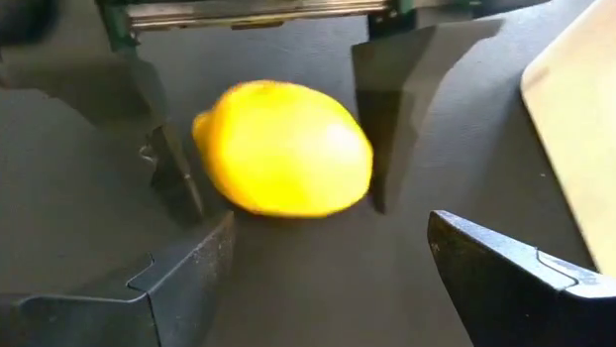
Is the spot at (297, 278) nearer the camera than the fruit located at (205, 146), or is it the reverse?
Answer:
fruit located at (205, 146)
More than 3 in between the camera and the spot at (217, 327)?
Answer:
Yes.
For this image, determine the depth of the lemon located at (281, 146). In inches, please. Just the number.
Answer:
4
So how far away from us is the spot at (584, 65) in this picture in inches? Just the number.
Answer:
6
How far is the spot at (430, 85) from me, looking through this camera in inches? Just the number.
Answer:
5
How far does the spot at (430, 258) lie from the point of view of this shot in inches? Just the number.
Answer:
6
Is the spot at (197, 184) less than 3 in away from where the picture was taken?
Answer:
No.
what is distance between the fruit located at (205, 146) and the lemon located at (281, 146)
In inches, please. Just the number.
Answer:
1
